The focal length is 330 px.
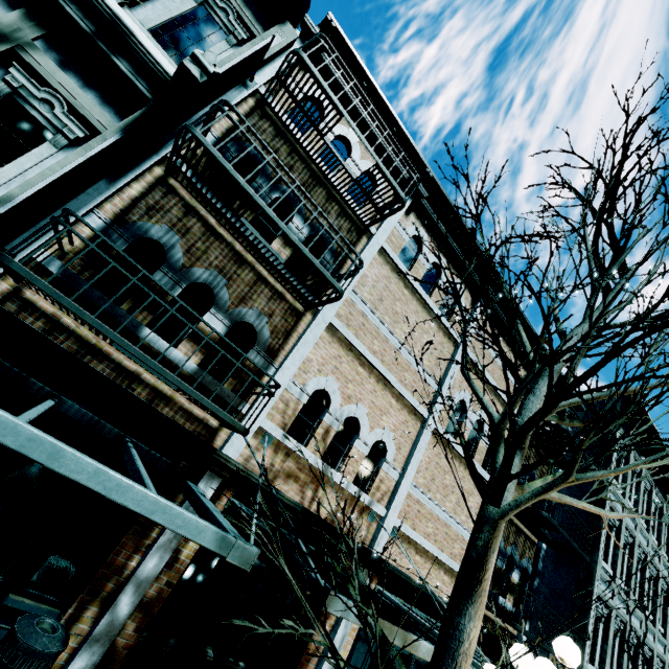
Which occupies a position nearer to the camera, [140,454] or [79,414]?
[79,414]

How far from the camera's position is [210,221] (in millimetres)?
5828

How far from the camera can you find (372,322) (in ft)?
25.5

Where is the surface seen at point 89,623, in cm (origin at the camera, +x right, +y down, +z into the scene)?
(-322, 380, 440)

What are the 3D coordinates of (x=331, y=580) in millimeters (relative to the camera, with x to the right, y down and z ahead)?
(-14, 1314, 1786)

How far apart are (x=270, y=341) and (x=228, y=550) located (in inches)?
155

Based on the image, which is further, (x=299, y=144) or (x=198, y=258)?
(x=299, y=144)

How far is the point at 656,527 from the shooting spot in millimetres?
15531

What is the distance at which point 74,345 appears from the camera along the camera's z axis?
4.59 m

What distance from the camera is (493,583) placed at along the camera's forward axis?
9.49 meters

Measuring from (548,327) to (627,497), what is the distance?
15.9m

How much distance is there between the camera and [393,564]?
24.5 ft

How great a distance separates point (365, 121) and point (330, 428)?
7.20m

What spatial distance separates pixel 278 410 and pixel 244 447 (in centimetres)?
88

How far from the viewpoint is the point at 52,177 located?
4285 millimetres

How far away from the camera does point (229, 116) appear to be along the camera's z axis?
4.74 metres

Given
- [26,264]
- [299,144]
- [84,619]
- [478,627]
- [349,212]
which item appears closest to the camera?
[478,627]

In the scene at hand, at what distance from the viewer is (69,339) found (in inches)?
180

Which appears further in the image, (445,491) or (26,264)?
(445,491)

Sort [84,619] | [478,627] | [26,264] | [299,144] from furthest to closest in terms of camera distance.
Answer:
[299,144] → [84,619] → [26,264] → [478,627]

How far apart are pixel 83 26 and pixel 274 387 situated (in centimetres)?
562

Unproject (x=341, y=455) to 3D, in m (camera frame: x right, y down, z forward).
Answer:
(0.14, 2.57, 7.13)

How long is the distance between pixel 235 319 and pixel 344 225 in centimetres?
339
